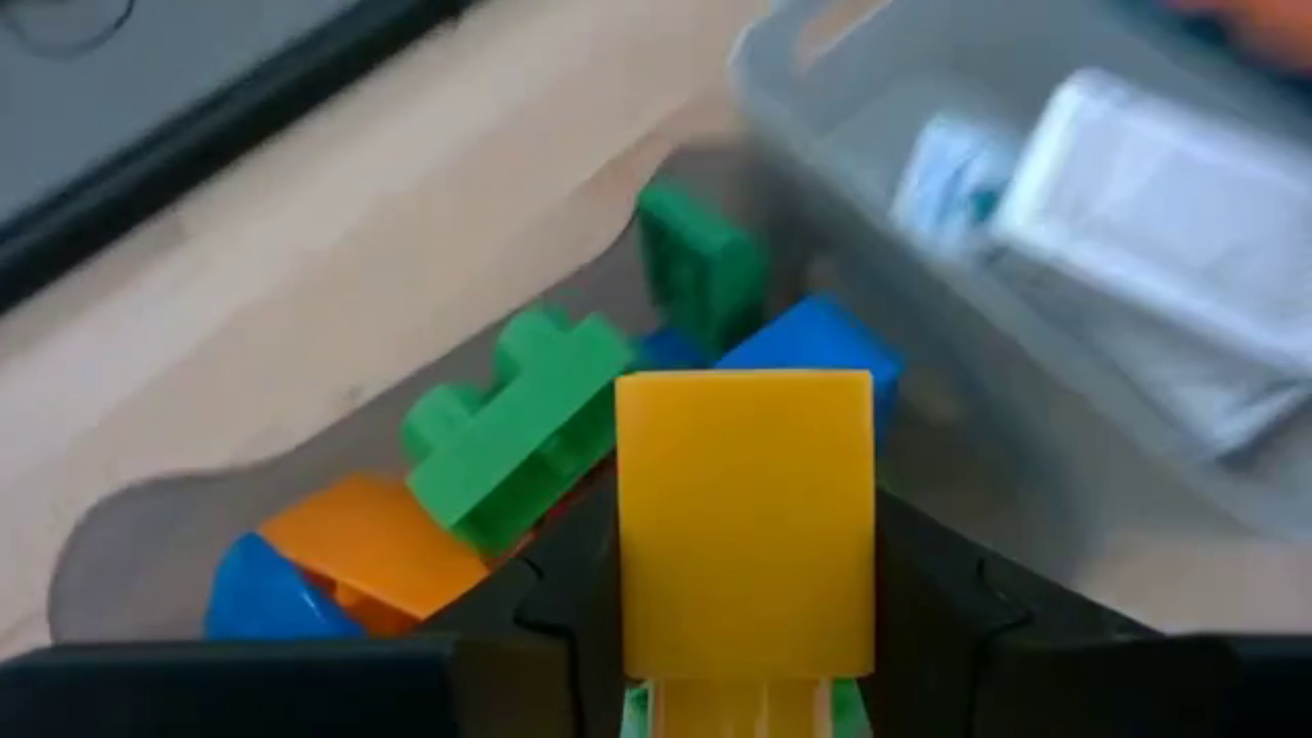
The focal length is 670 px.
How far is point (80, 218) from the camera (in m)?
0.264
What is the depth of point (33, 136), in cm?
29.2
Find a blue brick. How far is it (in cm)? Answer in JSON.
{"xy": [812, 339], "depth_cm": 17.0}
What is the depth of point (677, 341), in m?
0.215
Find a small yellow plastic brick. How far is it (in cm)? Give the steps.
Location: (745, 441)
Endpoints: (746, 372), (746, 679)
Size in the image = 679 - 372 = 307 px
Actual size ~ 3.9 cm
Depth = focal length * actual size / size in the image = 670 * 3.9 / 307 = 8.5 cm
